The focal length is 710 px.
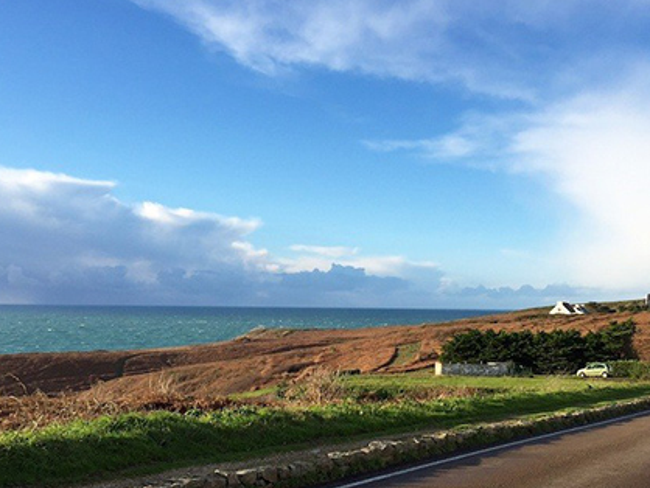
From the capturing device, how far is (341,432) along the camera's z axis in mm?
16478

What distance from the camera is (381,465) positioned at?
519 inches

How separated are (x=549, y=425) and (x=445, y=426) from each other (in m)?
3.29

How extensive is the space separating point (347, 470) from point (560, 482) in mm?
3642

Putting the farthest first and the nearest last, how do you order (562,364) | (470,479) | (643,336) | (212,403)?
(643,336)
(562,364)
(212,403)
(470,479)

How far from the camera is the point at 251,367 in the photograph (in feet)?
207

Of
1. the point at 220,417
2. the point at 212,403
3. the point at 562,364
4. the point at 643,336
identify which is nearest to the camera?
the point at 220,417

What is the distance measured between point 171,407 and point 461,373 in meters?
33.7

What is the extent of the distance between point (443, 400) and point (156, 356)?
59730 millimetres

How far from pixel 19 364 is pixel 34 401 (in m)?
52.4

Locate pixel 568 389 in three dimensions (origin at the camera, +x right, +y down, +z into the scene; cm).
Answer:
(1074, 643, 3091)

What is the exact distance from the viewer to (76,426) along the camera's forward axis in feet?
43.0

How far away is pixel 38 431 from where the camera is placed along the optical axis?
1256cm

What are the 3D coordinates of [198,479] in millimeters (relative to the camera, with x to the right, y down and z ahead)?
(-1807, 3364, 9962)

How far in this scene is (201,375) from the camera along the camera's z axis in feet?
198

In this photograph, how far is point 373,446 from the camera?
44.5 ft

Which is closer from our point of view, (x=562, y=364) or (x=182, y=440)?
(x=182, y=440)

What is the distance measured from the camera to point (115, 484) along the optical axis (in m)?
10.4

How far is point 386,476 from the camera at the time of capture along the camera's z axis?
12351 millimetres

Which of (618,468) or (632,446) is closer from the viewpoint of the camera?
(618,468)

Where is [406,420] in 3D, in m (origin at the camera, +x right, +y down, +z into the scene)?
(2.20, 4.76, 18.86)

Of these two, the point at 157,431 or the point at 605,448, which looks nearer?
the point at 157,431

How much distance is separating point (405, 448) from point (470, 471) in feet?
5.23
